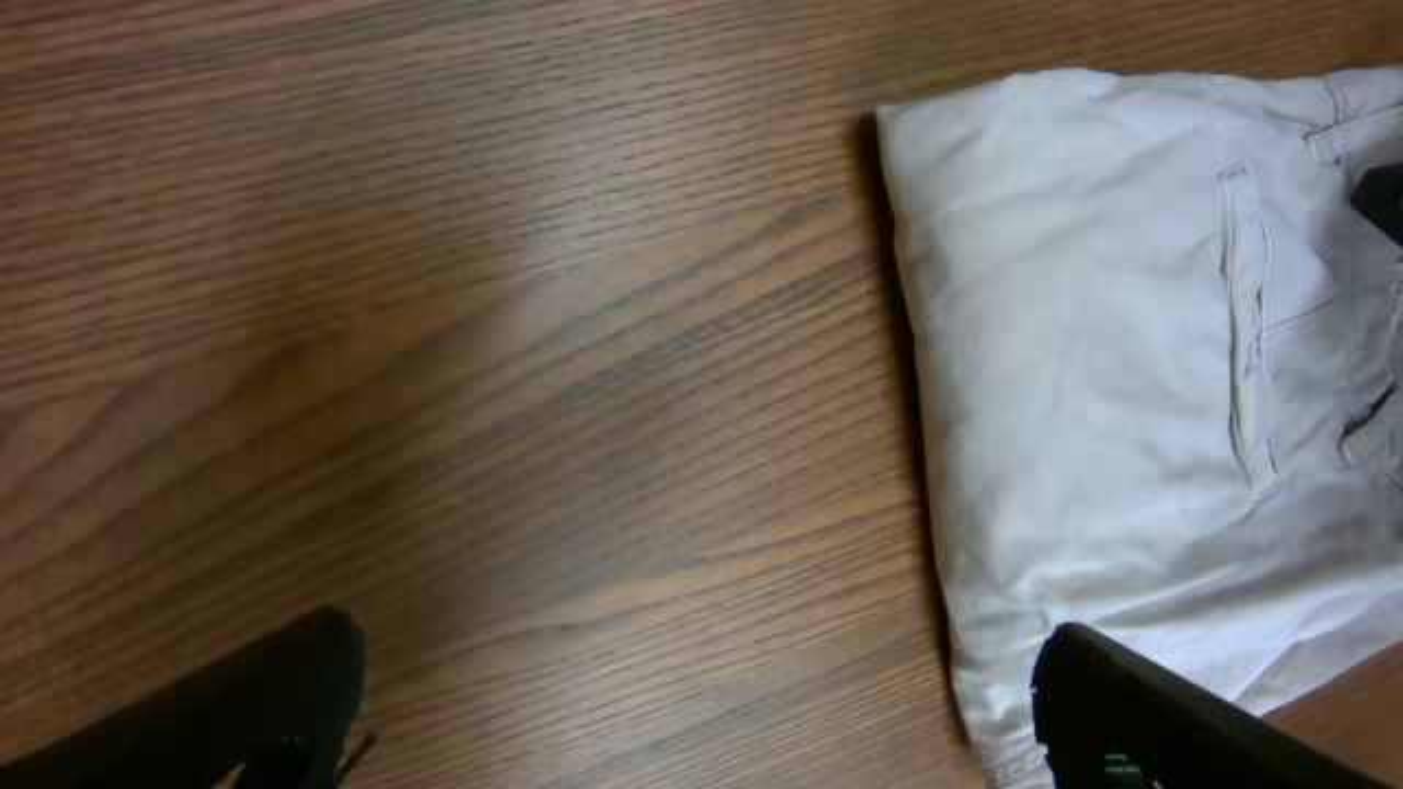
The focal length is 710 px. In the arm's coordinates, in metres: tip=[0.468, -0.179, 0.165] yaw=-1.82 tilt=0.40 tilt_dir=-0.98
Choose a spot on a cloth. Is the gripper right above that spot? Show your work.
Cloth: at (1151, 281)
Going straight down, the gripper lands at: (575, 414)
Offset right in the picture ≈ 0.255 m
Offset up in the picture ≈ 0.049 m
Picture right, in the arm's axes = (cos(yaw), sin(yaw)) = (cos(-1.82), sin(-1.82)) = (-0.247, -0.969)
Picture up, in the arm's axes = (-sin(yaw), cos(yaw)) = (0.969, -0.247)
Move = offset right * picture right + offset up * picture up = 0.255 * (-0.247, -0.969) + 0.049 * (0.969, -0.247) = (-0.016, -0.259) m
Target = tip + move = (0.468, -0.179) + (-0.016, -0.259) = (0.452, -0.438) m
Distance to move = sqrt((-0.016)^2 + (-0.259)^2) = 0.259 m
Lined up (within 0.02 m)? 0.259 >= 0.02, so no
